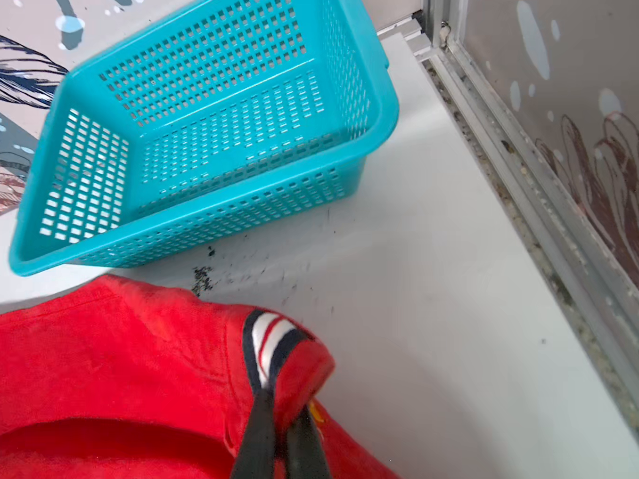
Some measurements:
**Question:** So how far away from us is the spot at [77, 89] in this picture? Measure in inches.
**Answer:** 13.7

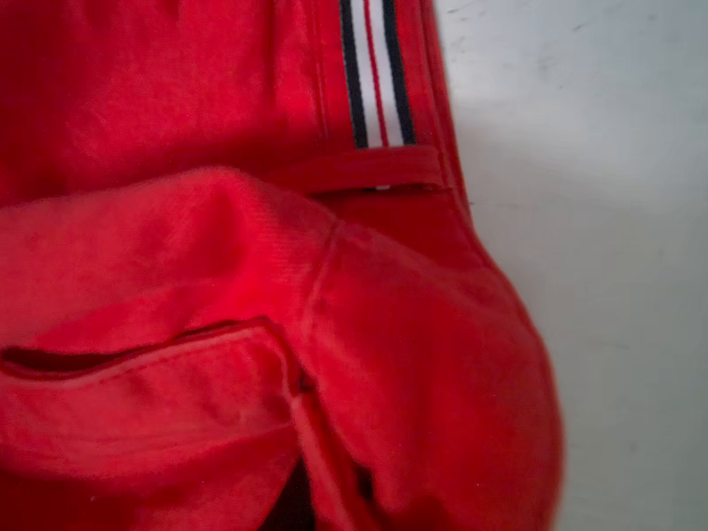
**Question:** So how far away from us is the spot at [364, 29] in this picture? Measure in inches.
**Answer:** 4.4

